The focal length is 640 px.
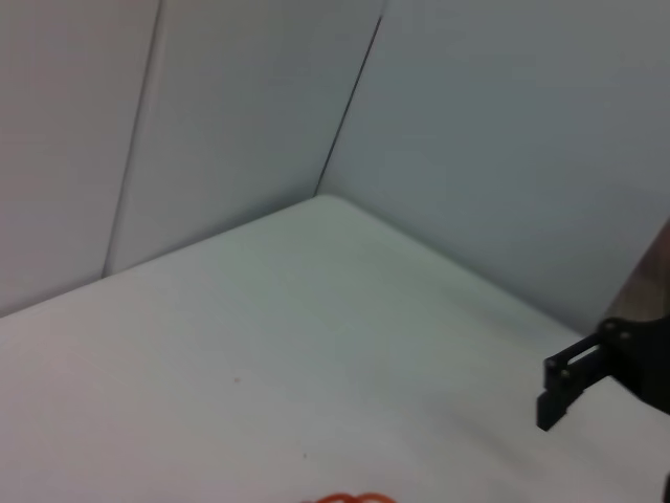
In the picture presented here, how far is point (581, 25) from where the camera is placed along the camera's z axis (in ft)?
2.25

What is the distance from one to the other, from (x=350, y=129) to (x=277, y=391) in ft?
1.52

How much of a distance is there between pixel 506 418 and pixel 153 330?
12.66 inches

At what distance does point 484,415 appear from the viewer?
575 millimetres

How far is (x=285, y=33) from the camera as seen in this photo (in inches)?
23.70

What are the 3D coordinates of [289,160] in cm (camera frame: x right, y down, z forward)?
(-4.6, -11.2, 76.3)

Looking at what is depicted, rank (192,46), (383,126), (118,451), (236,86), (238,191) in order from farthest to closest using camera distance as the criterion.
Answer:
(383,126) > (238,191) > (236,86) > (192,46) > (118,451)

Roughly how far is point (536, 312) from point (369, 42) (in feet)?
1.30

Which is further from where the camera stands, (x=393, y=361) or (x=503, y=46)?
(x=503, y=46)

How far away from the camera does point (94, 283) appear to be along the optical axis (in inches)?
21.08

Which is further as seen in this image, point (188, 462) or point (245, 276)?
point (245, 276)

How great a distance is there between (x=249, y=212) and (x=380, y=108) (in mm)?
236

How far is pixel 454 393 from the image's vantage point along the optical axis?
58.7 centimetres

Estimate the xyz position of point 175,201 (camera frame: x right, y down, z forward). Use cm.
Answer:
(-14.0, -4.8, 58.5)

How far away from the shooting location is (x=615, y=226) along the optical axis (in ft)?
2.41

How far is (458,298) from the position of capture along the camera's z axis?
762 millimetres

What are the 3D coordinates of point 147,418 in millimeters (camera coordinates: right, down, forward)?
(-122, 111, 432)

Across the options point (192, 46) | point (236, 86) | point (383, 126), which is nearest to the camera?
point (192, 46)

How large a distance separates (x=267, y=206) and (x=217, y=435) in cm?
38.1

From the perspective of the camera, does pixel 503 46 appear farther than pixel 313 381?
Yes

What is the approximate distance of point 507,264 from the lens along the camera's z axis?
32.26 inches

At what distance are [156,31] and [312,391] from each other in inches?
11.66

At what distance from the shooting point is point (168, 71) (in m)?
0.48
